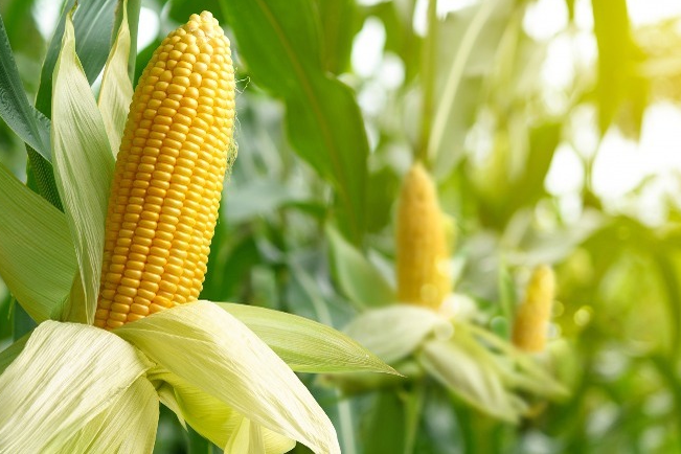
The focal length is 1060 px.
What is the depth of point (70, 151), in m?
0.47
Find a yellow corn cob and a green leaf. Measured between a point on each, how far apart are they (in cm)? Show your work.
Yellow corn cob: at (167, 175), depth ~ 48.5 cm
Green leaf: at (82, 172), depth ~ 47.9 cm
Offset in the image plane ~ 3.8 cm
Depth offset = 48.5 - 47.9 = 0.6 cm
Straight-line distance = sqrt(offset in the image plane**2 + depth offset**2) = sqrt(3.8**2 + 0.6**2) = 3.8 cm
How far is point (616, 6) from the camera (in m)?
0.62
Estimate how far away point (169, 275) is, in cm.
49.5
